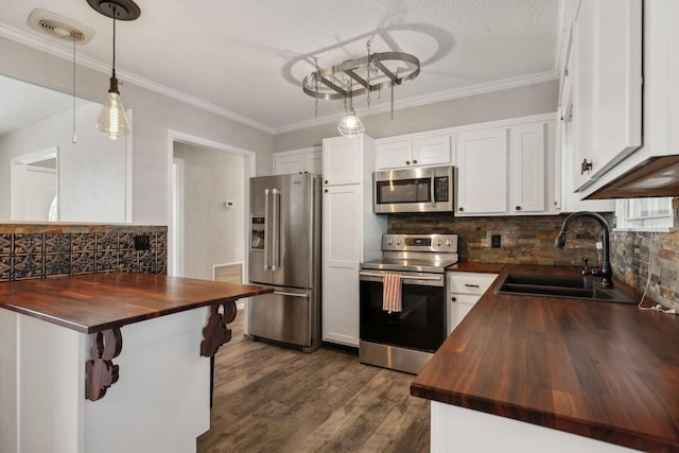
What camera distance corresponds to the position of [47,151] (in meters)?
2.52

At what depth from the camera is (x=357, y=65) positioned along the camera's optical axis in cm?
222

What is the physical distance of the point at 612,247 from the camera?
2.45 m

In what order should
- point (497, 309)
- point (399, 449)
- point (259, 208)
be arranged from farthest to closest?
1. point (259, 208)
2. point (399, 449)
3. point (497, 309)

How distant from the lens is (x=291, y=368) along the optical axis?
121 inches

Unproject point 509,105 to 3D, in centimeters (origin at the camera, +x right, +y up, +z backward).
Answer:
(147, 105, -306)

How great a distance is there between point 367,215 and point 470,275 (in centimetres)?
109

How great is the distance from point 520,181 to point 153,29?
2.90m

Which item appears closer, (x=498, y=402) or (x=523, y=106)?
(x=498, y=402)

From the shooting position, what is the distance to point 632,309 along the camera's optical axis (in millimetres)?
1376

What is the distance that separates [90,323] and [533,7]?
2654 millimetres

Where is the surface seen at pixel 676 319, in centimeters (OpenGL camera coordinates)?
(113, -31, -118)

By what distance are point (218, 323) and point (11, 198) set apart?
1.67 meters

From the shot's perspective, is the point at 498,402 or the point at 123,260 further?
the point at 123,260

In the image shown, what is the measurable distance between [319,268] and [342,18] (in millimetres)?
2263

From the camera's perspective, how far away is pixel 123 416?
147cm

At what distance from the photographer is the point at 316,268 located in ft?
11.8

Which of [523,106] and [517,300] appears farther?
[523,106]

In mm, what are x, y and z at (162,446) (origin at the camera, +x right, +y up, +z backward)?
(-812, -1010, -1625)

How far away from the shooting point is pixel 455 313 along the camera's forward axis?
2857 mm

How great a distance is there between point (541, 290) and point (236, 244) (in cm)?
419

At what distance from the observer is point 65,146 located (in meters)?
2.61

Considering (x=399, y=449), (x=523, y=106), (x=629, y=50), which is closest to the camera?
(x=629, y=50)
